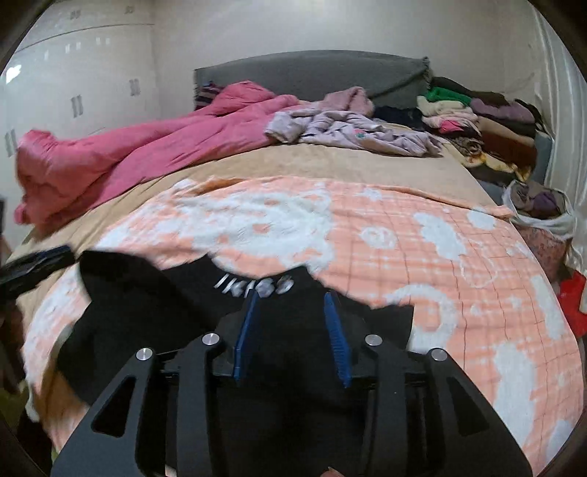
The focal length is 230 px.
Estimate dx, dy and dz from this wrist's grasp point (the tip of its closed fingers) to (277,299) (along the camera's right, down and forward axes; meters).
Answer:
(-0.018, 0.029, 0.117)

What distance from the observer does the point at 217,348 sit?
7.1cm

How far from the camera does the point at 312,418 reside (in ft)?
0.445

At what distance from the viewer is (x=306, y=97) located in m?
1.562

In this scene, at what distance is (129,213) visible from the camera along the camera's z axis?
0.502 meters

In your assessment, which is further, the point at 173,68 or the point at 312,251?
the point at 173,68

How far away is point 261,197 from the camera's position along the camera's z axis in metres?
0.455

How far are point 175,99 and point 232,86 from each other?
46.08 inches

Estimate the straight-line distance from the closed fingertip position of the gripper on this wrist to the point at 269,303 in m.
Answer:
0.121

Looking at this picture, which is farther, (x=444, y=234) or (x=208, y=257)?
(x=444, y=234)

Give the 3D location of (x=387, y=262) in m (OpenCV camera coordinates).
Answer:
(0.136, 0.031, 0.298)

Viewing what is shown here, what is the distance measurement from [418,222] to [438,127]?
47.78 inches

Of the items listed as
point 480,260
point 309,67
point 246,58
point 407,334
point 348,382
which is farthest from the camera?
point 246,58

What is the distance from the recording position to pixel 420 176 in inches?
22.17

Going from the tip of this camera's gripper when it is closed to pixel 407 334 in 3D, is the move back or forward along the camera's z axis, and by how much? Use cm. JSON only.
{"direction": "forward", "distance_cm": 4.4}

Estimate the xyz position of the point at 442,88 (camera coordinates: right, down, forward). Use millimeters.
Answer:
(1009, -1024, 991)

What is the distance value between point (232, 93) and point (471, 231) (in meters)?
1.733

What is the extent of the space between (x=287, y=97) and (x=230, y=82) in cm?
72.0

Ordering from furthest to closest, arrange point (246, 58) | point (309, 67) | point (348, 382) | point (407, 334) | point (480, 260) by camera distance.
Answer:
point (246, 58), point (309, 67), point (480, 260), point (407, 334), point (348, 382)

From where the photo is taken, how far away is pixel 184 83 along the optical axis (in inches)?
73.23

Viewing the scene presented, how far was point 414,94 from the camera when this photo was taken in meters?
1.318

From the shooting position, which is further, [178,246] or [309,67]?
[309,67]

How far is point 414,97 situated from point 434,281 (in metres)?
1.790

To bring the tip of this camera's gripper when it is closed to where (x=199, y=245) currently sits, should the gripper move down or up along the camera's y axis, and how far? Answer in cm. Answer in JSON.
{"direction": "up", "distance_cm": 3.0}

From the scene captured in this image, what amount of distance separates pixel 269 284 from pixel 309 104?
157.2cm

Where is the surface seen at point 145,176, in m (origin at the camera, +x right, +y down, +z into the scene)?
(-0.559, -0.247, 0.699)

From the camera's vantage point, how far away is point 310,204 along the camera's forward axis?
0.425m
